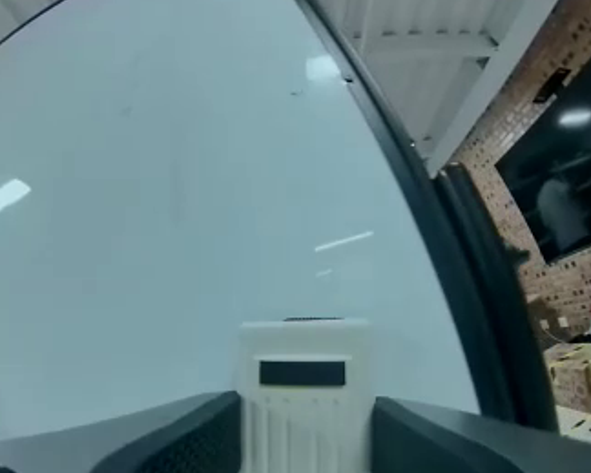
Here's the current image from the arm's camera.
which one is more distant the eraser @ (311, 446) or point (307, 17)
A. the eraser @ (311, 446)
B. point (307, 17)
B.
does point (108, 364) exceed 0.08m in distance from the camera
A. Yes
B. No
A.
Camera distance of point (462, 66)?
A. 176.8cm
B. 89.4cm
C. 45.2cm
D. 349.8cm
A.
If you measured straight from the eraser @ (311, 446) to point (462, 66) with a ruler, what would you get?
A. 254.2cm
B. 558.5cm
A.
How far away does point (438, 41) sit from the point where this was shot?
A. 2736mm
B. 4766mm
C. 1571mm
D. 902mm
C.
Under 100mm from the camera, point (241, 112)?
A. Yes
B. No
B.
